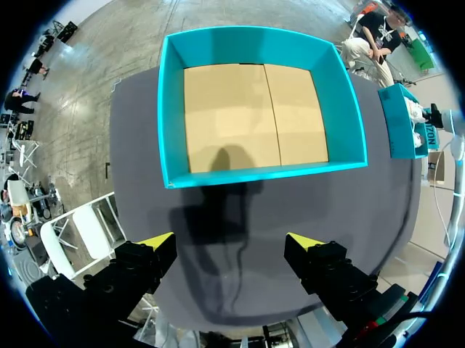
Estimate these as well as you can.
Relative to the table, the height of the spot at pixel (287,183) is 0.0 cm.
